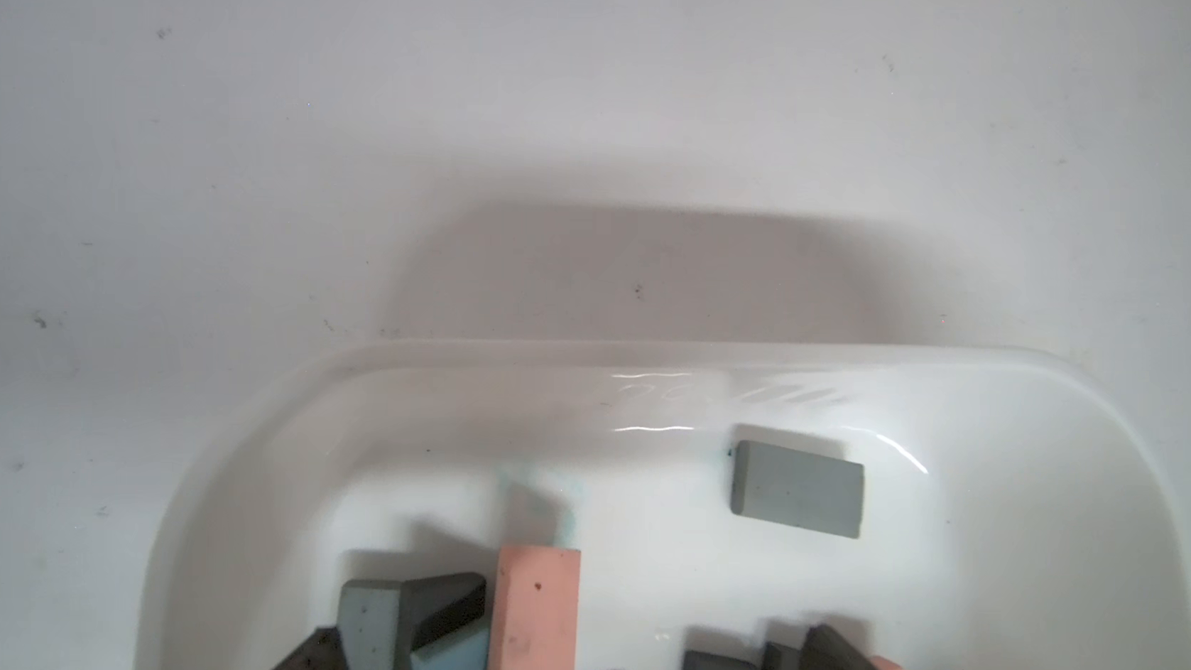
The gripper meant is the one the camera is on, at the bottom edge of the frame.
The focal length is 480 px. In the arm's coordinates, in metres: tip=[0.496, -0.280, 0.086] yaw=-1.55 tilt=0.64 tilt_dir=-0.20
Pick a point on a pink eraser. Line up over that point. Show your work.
Pink eraser: at (532, 641)
Going straight down, the gripper lands at: (542, 589)
Error right in the picture ≈ -0.003 m
Error up in the picture ≈ -0.013 m
Picture right, in the arm's axes = (cos(yaw), sin(yaw)) = (cos(-1.55), sin(-1.55)) = (0.021, -1.000)
Picture up, in the arm's axes = (-sin(yaw), cos(yaw)) = (1.000, 0.021)
Move = error right · picture right + error up · picture up = -0.003 · (0.021, -1.000) + (-0.013) · (1.000, 0.021) = (-0.013, 0.003) m
New position = tip + move = (0.496, -0.280) + (-0.013, 0.003) = (0.483, -0.277) m
Length of the move = √((-0.013)² + 0.003²) = 0.013 m
Lined up before the move (within 0.02 m)? 0.013 < 0.02, so yes
